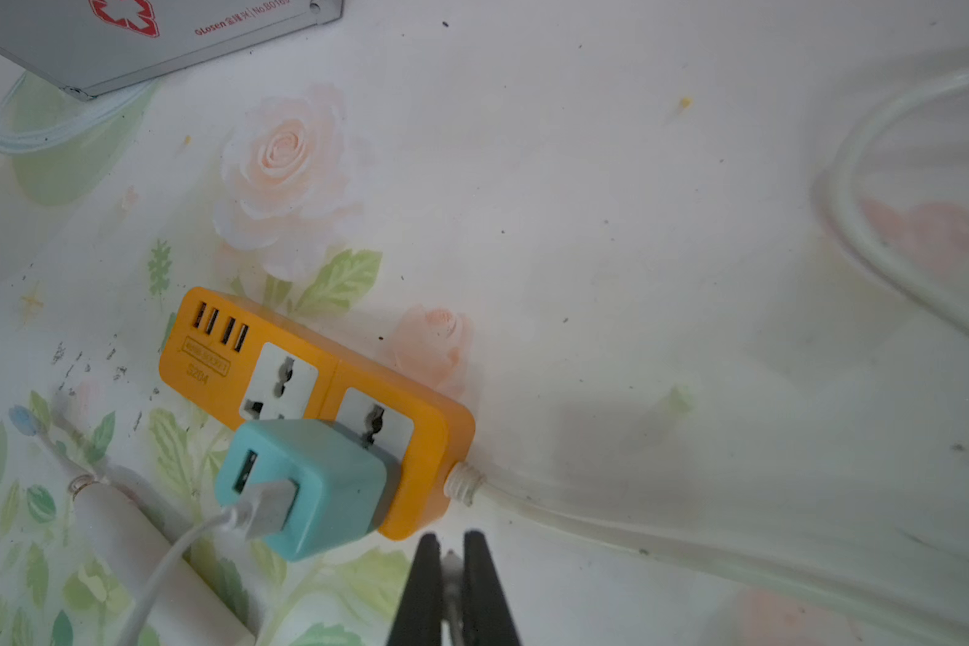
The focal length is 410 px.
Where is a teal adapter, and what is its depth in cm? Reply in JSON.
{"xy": [344, 477], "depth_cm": 12.9}
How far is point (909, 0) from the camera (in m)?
0.152
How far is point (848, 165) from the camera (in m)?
0.150
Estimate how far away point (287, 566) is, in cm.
20.3
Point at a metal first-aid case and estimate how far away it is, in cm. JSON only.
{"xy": [106, 8], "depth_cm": 25.4}
